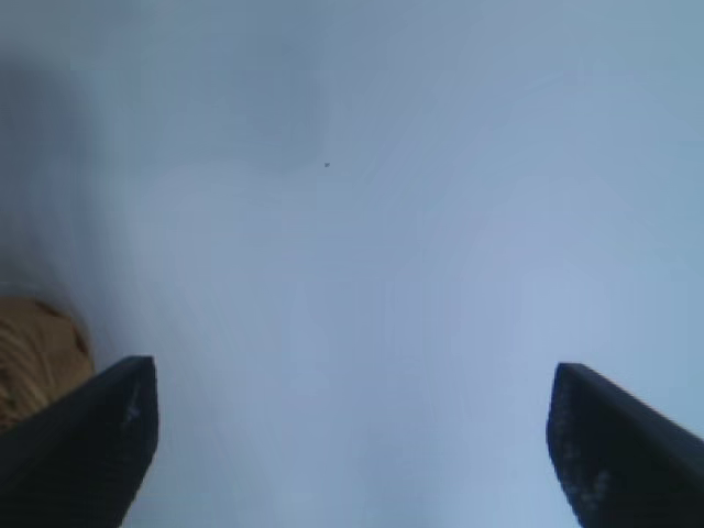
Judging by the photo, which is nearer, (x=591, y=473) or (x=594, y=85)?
(x=591, y=473)

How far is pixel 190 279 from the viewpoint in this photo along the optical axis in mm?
282

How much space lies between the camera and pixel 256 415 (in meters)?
0.30

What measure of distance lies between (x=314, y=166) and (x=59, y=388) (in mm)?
155

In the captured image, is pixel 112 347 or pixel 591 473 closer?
pixel 591 473

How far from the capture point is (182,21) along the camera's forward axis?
25.0 cm

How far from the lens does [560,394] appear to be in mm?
117

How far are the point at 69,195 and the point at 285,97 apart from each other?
11.3cm

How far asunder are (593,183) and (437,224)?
0.257 feet

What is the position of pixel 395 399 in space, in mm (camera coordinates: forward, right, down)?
(301, 19, 79)

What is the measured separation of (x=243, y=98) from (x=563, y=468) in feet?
0.68

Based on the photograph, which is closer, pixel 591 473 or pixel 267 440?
pixel 591 473

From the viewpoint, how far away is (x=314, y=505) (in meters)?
0.32

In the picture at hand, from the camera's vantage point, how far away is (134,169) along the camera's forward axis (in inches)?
10.41

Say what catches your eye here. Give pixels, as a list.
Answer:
- basket (34, 353)

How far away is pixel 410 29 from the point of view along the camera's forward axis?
254mm

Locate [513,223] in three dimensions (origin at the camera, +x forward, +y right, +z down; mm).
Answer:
(280, 77, -14)

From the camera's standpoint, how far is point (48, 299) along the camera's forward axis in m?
0.28
